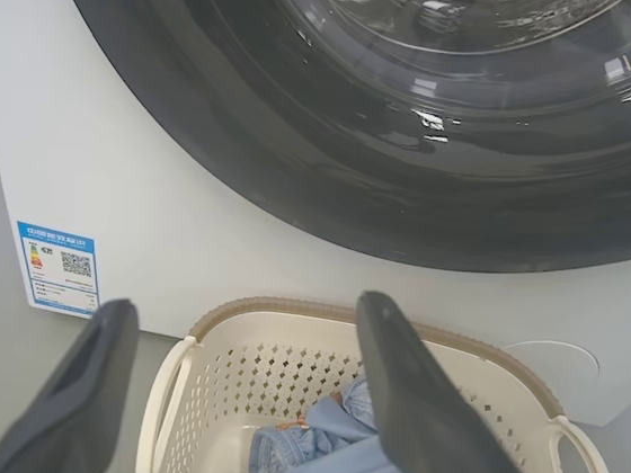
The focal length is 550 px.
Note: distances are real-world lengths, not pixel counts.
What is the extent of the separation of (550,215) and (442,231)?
0.061 metres

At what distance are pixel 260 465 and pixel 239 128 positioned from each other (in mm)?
262

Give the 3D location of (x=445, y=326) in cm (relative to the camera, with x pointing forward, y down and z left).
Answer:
(47.7, 7.4, -10.6)

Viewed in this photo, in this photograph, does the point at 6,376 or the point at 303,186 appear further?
the point at 6,376

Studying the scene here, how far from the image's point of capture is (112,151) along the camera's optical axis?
0.371m

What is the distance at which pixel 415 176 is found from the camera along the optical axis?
1.098 feet

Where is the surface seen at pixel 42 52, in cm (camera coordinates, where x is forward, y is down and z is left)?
(32.1, -11.2, 16.7)

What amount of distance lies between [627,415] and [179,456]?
1.511ft

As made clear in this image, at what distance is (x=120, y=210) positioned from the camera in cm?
41.1

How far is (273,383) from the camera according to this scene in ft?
1.573

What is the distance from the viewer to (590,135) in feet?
1.047

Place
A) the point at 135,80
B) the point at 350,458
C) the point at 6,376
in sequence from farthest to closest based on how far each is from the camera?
1. the point at 6,376
2. the point at 350,458
3. the point at 135,80

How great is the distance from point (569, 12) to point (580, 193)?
0.103 metres

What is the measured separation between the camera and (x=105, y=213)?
0.414 meters

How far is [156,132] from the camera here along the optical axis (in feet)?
1.170

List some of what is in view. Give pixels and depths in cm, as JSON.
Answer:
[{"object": "washing machine door", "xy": [174, 101], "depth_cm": 30.7}, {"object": "blue label sticker", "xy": [58, 268], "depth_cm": 46.5}]

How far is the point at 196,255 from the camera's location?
439mm

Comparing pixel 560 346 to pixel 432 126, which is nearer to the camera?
pixel 432 126
